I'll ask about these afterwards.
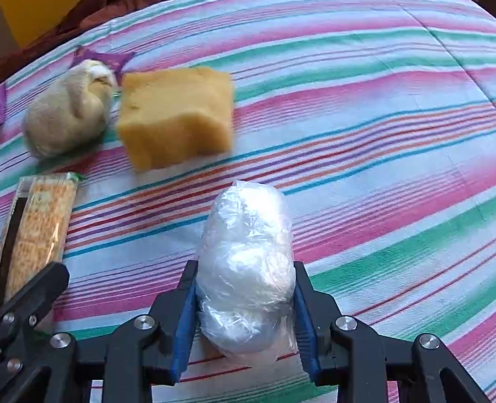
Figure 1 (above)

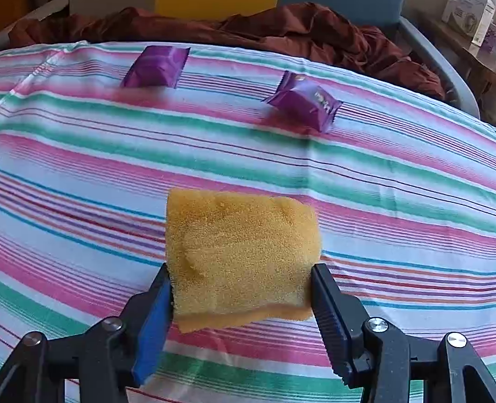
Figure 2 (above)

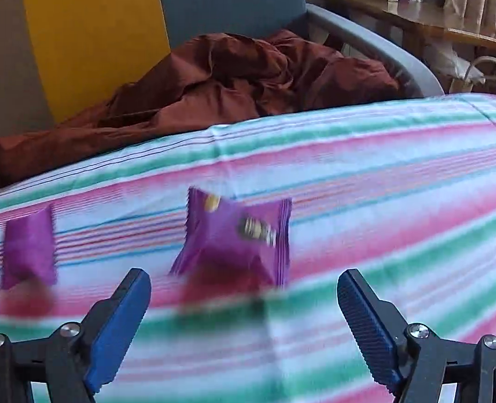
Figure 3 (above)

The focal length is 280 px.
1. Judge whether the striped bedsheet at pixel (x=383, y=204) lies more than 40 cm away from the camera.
nope
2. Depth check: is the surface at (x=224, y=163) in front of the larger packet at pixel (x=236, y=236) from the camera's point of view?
nope
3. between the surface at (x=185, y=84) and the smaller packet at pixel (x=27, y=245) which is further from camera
the surface at (x=185, y=84)
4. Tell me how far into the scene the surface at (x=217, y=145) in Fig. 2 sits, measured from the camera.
21.5 cm
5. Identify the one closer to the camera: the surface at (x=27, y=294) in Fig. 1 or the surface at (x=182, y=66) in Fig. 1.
the surface at (x=27, y=294) in Fig. 1
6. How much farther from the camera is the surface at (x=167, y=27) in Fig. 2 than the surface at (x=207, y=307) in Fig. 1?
24.0 cm
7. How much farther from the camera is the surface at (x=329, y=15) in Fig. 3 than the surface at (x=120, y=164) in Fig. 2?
39.1 cm
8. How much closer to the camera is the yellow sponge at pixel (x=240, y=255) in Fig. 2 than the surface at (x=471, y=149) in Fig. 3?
10.2 cm
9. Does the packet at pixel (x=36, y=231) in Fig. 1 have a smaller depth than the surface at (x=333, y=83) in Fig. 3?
yep
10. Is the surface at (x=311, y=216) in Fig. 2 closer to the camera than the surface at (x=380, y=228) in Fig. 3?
yep
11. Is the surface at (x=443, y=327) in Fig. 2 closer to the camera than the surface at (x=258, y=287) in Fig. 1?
nope
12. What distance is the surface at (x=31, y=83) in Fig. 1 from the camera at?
24.0 cm
